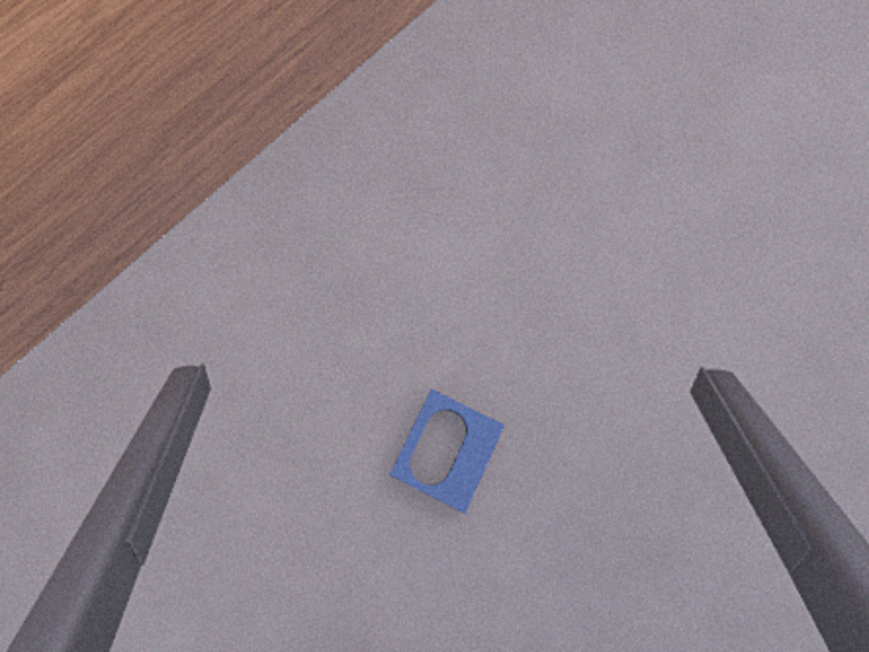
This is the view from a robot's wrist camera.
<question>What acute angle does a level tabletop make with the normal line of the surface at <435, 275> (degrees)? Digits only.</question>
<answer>90</answer>
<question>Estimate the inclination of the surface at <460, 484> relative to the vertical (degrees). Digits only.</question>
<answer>89</answer>
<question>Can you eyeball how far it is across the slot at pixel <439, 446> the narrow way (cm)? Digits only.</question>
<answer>3</answer>
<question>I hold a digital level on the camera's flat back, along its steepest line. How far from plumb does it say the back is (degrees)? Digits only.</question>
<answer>76</answer>
